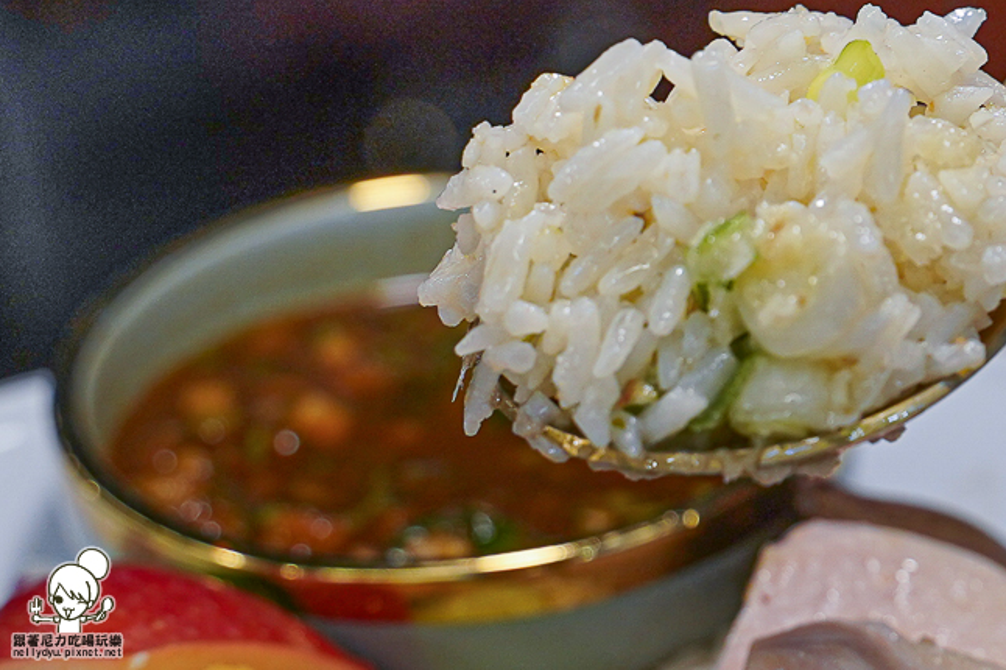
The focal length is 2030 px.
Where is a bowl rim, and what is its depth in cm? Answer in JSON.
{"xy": [318, 567], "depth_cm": 23.5}
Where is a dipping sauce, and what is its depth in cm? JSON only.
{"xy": [357, 447], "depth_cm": 28.5}
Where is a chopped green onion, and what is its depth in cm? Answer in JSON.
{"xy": [729, 387], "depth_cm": 19.0}
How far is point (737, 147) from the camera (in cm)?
18.7
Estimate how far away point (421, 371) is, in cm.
29.8
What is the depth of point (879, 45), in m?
0.195
